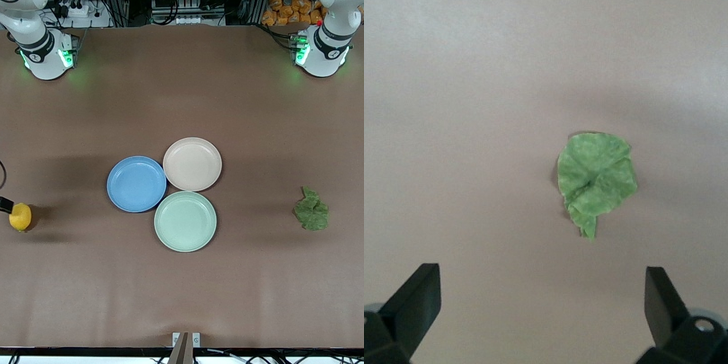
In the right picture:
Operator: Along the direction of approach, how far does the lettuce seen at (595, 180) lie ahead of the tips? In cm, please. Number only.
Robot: 30.3
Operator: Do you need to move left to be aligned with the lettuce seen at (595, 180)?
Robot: nope
